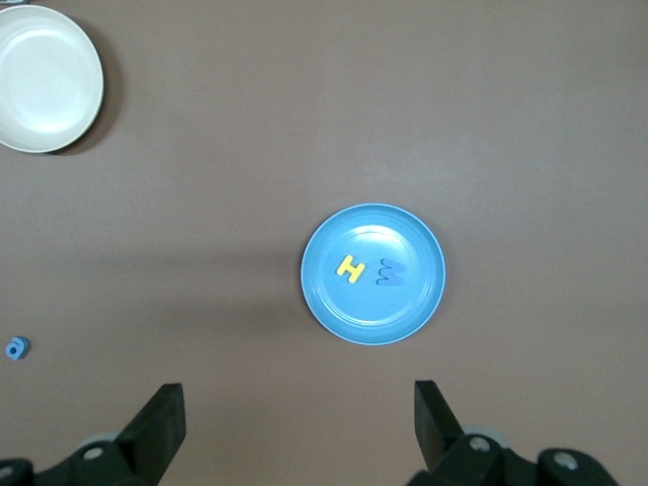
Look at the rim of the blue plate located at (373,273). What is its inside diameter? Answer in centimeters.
19 centimeters
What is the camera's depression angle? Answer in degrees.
85 degrees
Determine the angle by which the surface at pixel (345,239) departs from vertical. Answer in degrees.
86 degrees
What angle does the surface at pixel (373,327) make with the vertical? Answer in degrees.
70 degrees
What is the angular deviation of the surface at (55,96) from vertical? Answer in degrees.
89 degrees
